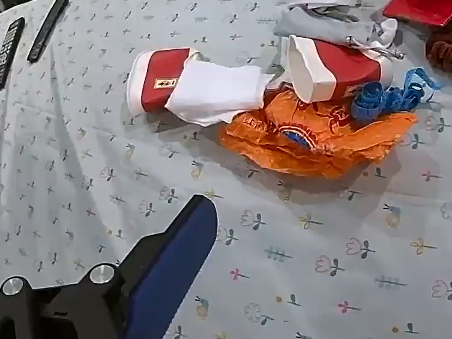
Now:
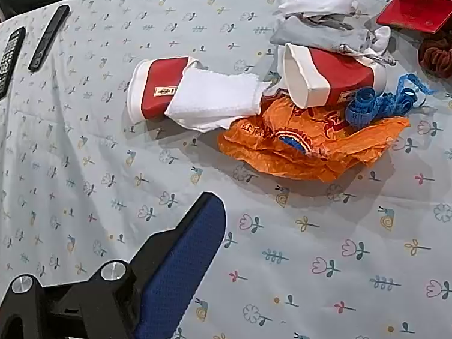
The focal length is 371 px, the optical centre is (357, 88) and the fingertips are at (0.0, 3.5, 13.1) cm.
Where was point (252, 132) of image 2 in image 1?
[255, 126]
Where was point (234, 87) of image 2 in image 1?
[236, 79]
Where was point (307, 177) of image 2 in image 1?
[311, 174]
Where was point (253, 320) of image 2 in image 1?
[255, 319]
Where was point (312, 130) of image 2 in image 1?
[317, 125]
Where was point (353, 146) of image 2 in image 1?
[359, 143]
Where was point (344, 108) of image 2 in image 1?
[350, 102]
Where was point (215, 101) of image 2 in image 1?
[217, 94]
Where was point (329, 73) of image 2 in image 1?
[335, 66]
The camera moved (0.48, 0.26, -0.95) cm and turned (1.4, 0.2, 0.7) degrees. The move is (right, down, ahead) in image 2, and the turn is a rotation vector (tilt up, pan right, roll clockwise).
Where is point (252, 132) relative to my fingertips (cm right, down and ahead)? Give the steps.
Same point in image 1: (255, 126)
Lens distortion: small
Corrected for the turn = (255, 126) rotated by (-1.4, -0.2, -0.7) degrees = (254, 136)
Shift in y = 136 - 132 = 4 px, too small to triangulate
Depth by eye ≈ 33.4 cm
Right of the camera ≈ -9.8 cm
Down from the camera ≈ 4.1 cm
Offset = (right, down, depth) - fingertips = (-9.8, 4.1, 33.4) - (0.0, 3.5, 13.1) = (-9.8, 0.6, 20.3) cm
Between the fingers? no
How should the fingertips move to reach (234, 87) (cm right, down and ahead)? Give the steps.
Same point in image 1: (236, 79)
Lens distortion: small
Corrected for the turn = (236, 79) rotated by (-1.4, -0.2, -0.7) degrees = (235, 90)
Shift in y = 90 - 87 = 3 px, too small to triangulate
Depth by eye ≈ 35.5 cm
Right of the camera ≈ -12.2 cm
Down from the camera ≈ -0.1 cm
Offset = (right, down, depth) - fingertips = (-12.2, -0.1, 35.5) - (0.0, 3.5, 13.1) = (-12.2, -3.6, 22.4) cm
Between the fingers? no
